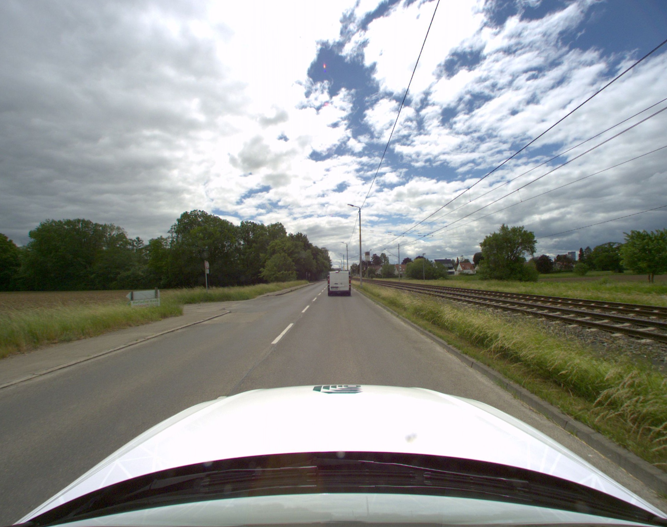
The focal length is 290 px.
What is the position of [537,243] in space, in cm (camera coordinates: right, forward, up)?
(2976, 4288, 286)

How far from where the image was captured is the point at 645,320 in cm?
820

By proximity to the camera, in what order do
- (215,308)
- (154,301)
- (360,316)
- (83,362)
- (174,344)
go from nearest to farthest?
(83,362), (174,344), (360,316), (154,301), (215,308)

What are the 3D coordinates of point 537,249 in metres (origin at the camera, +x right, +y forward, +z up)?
(29.55, 42.53, 1.89)

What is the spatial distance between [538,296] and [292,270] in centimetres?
6617

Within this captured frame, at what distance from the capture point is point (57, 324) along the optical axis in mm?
7650

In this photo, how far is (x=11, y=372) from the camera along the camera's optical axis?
5126 millimetres

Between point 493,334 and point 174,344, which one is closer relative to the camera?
point 493,334

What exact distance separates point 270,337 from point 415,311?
555cm

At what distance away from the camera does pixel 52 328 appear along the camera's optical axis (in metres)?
7.49

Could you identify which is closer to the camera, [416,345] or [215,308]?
[416,345]

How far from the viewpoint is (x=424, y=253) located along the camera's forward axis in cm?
5399

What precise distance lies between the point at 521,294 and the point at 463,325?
1601cm

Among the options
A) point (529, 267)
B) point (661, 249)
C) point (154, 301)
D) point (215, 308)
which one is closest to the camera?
point (154, 301)

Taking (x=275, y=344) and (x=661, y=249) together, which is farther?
(x=661, y=249)

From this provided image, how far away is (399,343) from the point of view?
6.53 meters

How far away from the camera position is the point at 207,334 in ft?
27.0

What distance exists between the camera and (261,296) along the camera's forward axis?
25635 millimetres

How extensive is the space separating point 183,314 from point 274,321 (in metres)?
6.14

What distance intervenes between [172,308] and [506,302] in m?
16.3

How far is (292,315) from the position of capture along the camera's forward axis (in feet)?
38.7

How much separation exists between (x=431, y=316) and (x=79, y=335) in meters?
9.87

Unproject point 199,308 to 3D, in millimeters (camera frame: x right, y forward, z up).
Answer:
(-7852, 17106, -2613)
